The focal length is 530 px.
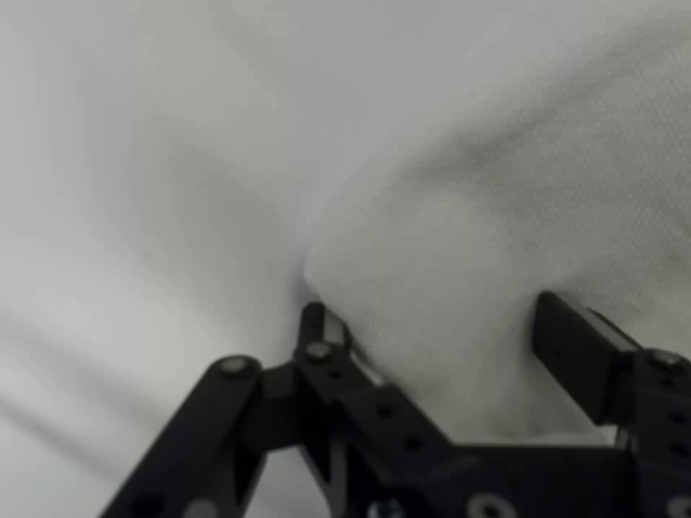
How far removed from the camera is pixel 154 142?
0.159 metres

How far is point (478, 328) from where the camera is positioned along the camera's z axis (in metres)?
0.155

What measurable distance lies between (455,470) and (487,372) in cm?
8.5

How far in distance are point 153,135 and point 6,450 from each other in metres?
0.130

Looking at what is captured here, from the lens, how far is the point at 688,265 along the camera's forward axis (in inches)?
5.82

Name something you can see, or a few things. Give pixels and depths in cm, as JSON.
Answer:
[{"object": "folded white cloth", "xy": [663, 186], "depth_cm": 14.1}]

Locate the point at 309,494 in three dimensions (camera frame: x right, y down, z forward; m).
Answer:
(-0.013, 0.089, 0.198)

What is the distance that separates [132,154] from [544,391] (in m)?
0.146

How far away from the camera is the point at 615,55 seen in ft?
0.425

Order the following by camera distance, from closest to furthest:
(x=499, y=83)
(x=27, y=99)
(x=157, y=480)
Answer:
(x=157, y=480), (x=499, y=83), (x=27, y=99)

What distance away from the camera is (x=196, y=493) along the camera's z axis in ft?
0.264

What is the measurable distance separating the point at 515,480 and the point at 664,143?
100mm

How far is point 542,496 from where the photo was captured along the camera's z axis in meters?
0.084

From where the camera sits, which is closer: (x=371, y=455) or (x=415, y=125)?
(x=371, y=455)

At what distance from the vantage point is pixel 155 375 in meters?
0.183

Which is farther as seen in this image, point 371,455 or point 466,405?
point 466,405

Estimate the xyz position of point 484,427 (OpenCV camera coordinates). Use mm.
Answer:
(43, 53, 165)

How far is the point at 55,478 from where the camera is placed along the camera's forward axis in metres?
0.196
